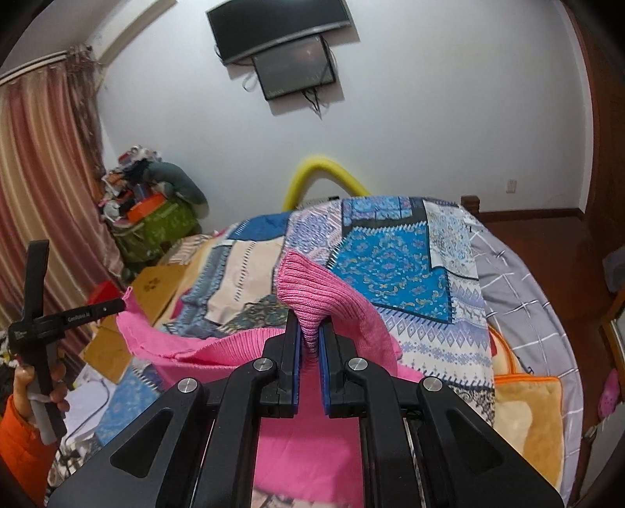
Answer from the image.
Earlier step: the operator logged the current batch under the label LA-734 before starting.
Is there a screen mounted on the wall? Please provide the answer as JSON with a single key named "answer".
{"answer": "yes"}
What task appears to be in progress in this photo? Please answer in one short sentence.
The grippers appear to be handling or folding a pink garment on a bed.
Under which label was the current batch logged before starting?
LA-734
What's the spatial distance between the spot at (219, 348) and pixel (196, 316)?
48.1 cm
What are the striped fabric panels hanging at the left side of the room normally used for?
Covering a window
